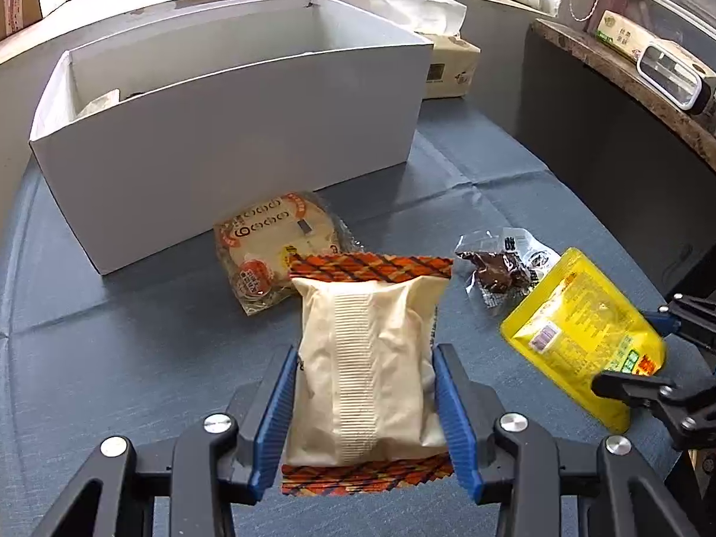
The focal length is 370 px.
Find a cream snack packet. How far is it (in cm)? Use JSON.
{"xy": [364, 365], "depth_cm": 10.8}
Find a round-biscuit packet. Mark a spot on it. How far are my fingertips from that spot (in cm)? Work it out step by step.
Where the fingertips would meet: at (366, 354), depth ≈ 13.1 cm
Round-biscuit packet: at (269, 246), depth ≈ 23.2 cm
Ahead = object depth - fingertip depth = 23.2 - 13.1 = 10.1 cm
Right of the fingertips ≈ -6.3 cm
Down from the fingertips ≈ -4.3 cm
Distance = √(ahead² + right² + down²) = √(10.1² + (-6.3)² + (-4.3)²) = 12.7 cm
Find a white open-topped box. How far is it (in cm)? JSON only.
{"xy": [231, 128], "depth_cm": 20.6}
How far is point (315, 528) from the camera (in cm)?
14.6
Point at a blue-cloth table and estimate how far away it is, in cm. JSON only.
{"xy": [148, 359], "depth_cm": 18.8}
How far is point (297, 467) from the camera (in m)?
0.10
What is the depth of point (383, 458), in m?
0.10
